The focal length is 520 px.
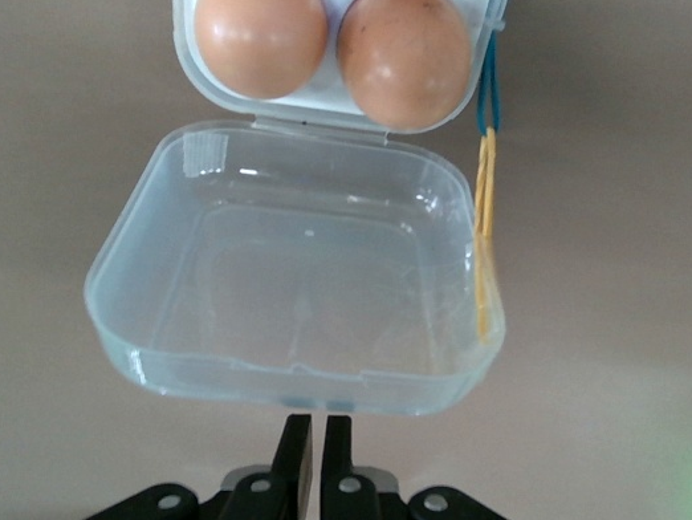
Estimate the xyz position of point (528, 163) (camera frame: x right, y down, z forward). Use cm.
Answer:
(8.3, -4.4, 23.3)

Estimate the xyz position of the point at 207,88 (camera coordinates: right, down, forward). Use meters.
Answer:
(-0.048, -0.060, 0.178)

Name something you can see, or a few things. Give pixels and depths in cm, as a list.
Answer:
- egg (403, 52): 15.3 cm

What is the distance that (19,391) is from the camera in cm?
33.8

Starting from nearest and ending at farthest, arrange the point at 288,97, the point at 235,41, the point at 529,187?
the point at 235,41
the point at 288,97
the point at 529,187

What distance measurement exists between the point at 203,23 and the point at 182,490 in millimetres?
129

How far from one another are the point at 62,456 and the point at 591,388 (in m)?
0.38

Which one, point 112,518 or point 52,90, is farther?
point 52,90

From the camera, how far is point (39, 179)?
0.784 ft

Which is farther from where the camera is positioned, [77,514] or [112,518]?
[77,514]

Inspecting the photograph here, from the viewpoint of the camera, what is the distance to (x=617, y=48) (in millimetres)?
201

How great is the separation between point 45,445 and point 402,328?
13.38 inches

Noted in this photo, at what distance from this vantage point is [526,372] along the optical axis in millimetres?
322

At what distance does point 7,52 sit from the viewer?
0.20 meters

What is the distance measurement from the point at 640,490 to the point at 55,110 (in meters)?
0.48

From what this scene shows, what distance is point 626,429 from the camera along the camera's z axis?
1.184 feet

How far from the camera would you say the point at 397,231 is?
0.19 metres

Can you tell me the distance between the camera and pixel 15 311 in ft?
0.96
